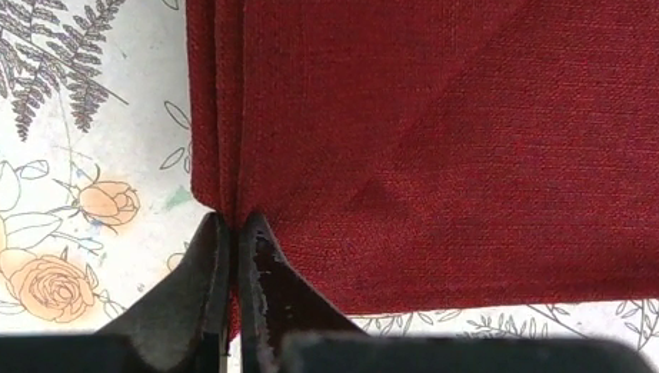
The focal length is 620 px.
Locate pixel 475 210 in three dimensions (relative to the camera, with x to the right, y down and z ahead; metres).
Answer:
(0.043, 0.007, 0.196)

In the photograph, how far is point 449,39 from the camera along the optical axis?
174mm

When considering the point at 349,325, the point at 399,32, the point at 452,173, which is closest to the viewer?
the point at 349,325

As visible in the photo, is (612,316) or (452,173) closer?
(452,173)

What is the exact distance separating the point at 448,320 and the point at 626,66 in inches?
3.87

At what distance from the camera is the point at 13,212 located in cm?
18.6

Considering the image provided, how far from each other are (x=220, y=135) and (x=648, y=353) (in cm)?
17.4

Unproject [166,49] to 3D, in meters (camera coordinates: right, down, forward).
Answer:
(-0.047, -0.039, 0.170)

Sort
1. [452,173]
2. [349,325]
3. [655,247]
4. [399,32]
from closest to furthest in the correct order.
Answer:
[349,325], [399,32], [452,173], [655,247]

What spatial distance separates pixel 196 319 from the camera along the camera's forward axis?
83 millimetres

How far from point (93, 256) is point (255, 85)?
0.082m

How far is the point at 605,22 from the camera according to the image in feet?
0.589

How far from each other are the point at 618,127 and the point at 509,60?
0.040 m

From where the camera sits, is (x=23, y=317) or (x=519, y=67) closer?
(x=519, y=67)

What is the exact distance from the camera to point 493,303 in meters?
0.213

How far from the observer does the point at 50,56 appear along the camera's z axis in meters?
0.166

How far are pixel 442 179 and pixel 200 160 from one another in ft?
0.235

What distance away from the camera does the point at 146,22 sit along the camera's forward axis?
0.545 ft

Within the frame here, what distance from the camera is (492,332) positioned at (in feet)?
0.778

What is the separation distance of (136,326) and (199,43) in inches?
4.06

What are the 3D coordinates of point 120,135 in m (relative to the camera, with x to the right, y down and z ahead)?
(-0.063, -0.015, 0.179)

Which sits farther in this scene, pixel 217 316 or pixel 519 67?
pixel 519 67

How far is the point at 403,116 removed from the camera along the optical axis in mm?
180
